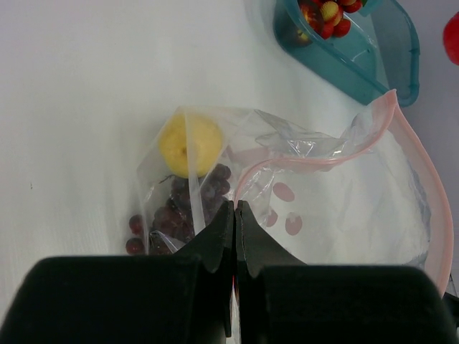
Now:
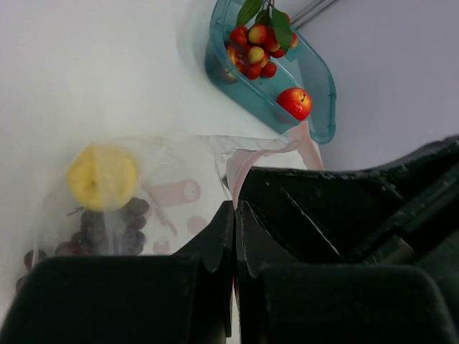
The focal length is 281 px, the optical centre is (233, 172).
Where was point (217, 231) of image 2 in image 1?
on the gripper
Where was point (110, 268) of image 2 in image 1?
on the gripper
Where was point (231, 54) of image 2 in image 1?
[304, 13]
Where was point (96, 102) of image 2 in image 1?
[175, 73]
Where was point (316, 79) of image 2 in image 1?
[395, 33]
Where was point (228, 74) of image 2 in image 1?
[301, 35]
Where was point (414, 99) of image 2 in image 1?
out of view
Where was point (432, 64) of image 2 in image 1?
out of view
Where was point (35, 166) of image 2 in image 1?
[129, 138]
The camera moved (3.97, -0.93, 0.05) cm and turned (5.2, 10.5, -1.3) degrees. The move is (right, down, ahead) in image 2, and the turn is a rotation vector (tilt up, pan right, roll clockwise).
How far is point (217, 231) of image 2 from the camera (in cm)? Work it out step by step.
Match in image 1: it moves with the camera, so can't triangulate
Depth: about 9.9 cm
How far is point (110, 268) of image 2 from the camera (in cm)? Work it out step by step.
Match in image 1: it moves with the camera, so can't triangulate
Depth: about 3.4 cm
